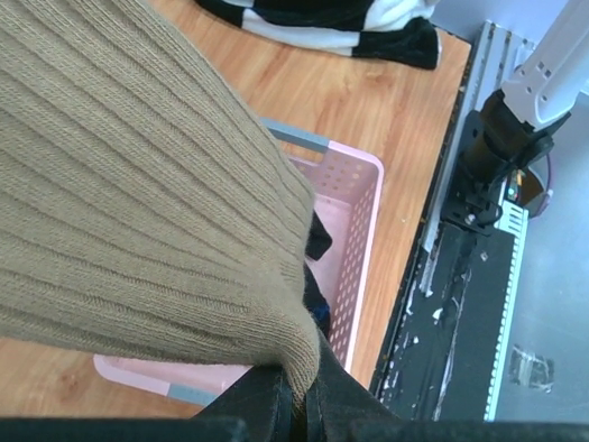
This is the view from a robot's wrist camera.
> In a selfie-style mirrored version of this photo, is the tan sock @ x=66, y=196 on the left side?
no
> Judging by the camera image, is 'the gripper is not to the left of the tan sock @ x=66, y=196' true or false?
true
